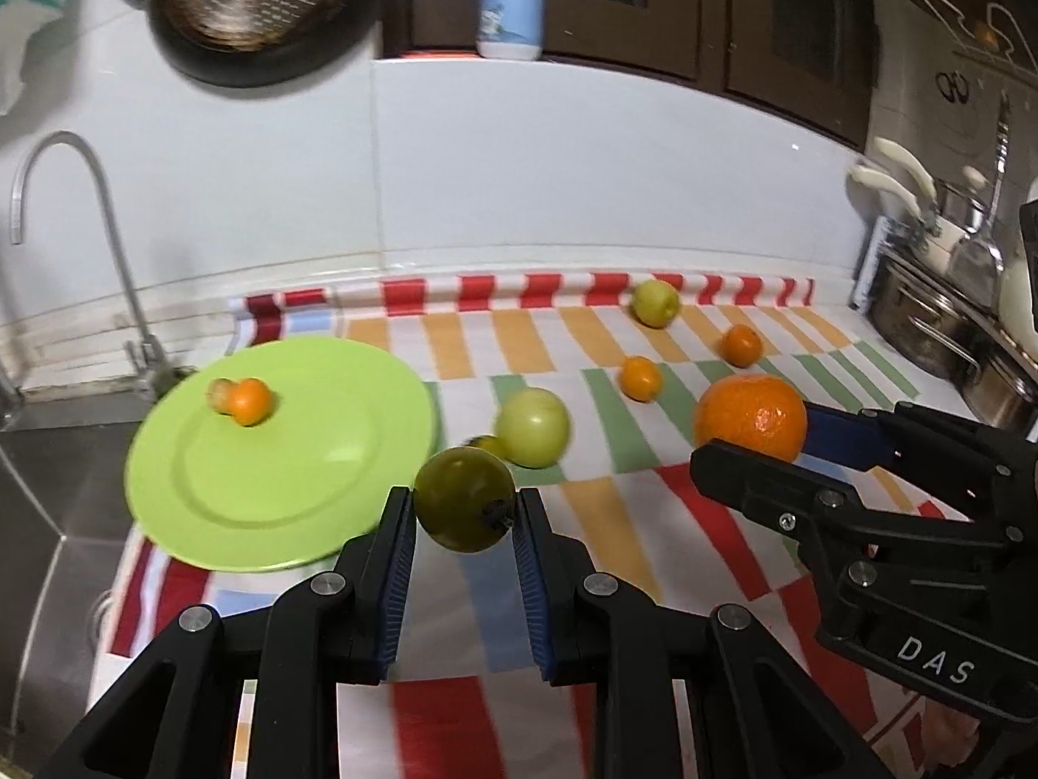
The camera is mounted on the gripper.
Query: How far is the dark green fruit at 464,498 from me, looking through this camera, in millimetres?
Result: Looks like 109 mm.
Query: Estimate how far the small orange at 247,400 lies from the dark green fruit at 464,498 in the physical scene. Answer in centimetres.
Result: Just about 23.4 cm.
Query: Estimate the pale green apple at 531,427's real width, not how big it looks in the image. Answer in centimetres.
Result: 4.8 cm or so.
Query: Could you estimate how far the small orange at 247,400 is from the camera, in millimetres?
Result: It's 287 mm away.
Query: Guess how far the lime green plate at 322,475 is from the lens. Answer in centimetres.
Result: About 26.7 cm.
